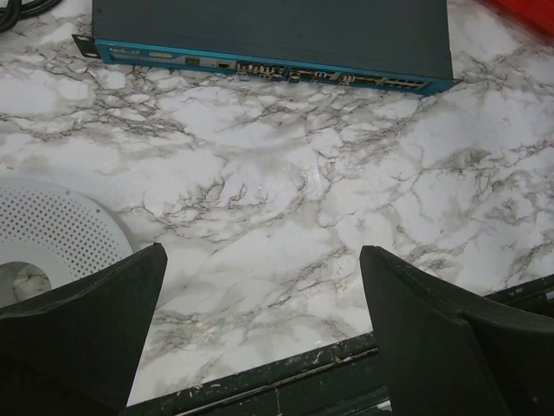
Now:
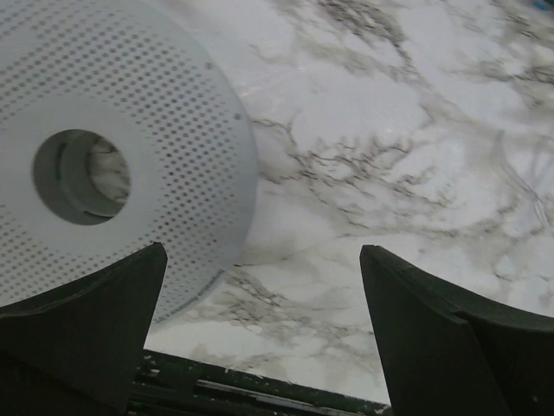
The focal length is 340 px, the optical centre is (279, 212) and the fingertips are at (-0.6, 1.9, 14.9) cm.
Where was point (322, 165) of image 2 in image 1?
[176, 217]
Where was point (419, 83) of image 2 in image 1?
[207, 144]
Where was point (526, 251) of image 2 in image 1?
[329, 203]
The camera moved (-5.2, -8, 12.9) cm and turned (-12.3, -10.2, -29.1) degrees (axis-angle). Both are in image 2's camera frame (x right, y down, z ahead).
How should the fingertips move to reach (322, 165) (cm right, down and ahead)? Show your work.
Same point in image 1: (176, 217)
Lens distortion: small
With the camera's turn undone = (176, 217) rotated by (12.3, 10.2, 29.1) degrees = (263, 111)
Disparity in x = 263 - 322 = -59 px
Pixels from centre = 263 - 279 = -16 px
Depth = (focal length * move right - pixels from centre * move ahead) / disparity = (340 * (-5.2) - (-16) * 12.9) / (-59) = (-1768 - (-206.4)) / (-59) = -1561.6 / (-59) = 26.5 cm
Right of the camera = (x - centre x) * depth / focal length = (322 - 279) * 26.5 / 340 = 3.4 cm
Down from the camera = (y - centre y) * depth / focal length = (165 - 212) * 26.5 / 340 = -3.7 cm
From the fingertips = (right, down, depth) - fingertips = (3.4, -3.7, 26.5) - (-0.6, 1.9, 14.9) = (4.0, -5.6, 11.6) cm
Is that point where the fingertips would close? no
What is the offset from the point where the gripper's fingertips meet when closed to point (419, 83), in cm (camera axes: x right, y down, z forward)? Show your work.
Same point in image 1: (207, 144)
Lens distortion: small
With the camera's turn undone = (207, 144) rotated by (12.3, 10.2, 29.1) degrees = (327, 54)
Disparity in x = 327 - 419 = -92 px
Pixels from centre = 327 - 279 = 48 px
Depth = (focal length * move right - pixels from centre * move ahead) / disparity = (340 * (-5.2) - 48 * 12.9) / (-92) = (-1768 - 619.2) / (-92) = -2387.2 / (-92) = 25.9 cm
Right of the camera = (x - centre x) * depth / focal length = (419 - 279) * 25.9 / 340 = 10.7 cm
Down from the camera = (y - centre y) * depth / focal length = (83 - 212) * 25.9 / 340 = -9.8 cm
From the fingertips = (right, down, depth) - fingertips = (10.7, -9.8, 25.9) - (-0.6, 1.9, 14.9) = (11.3, -11.7, 11.0) cm
Is that point where the fingertips would close? no
